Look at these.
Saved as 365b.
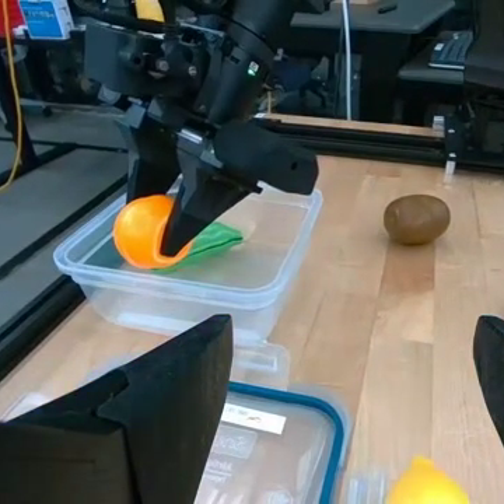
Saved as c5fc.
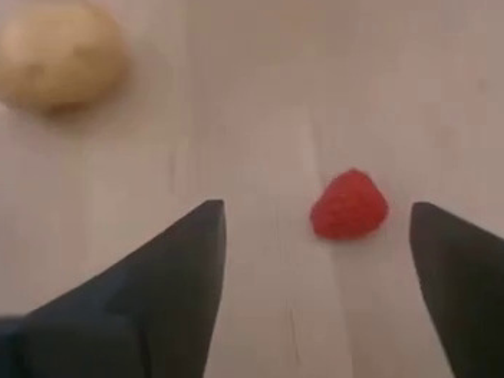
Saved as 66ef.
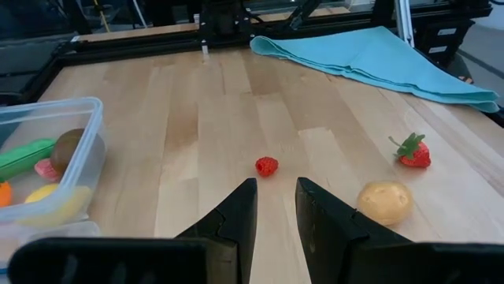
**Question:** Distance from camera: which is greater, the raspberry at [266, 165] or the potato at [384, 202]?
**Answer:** raspberry

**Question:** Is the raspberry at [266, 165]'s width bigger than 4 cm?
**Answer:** No.

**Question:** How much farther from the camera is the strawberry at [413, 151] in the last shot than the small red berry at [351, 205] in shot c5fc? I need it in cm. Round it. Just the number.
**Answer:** 13

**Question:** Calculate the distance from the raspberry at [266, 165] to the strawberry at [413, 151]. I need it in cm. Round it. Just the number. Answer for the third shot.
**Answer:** 17

